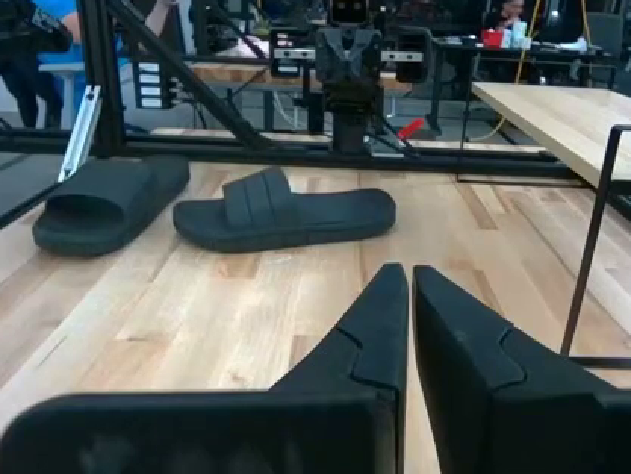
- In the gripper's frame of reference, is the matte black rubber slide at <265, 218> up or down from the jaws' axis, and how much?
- Down by 13.6 cm
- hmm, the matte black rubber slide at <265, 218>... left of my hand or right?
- Left
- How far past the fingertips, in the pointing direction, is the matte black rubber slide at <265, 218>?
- 35.6 cm
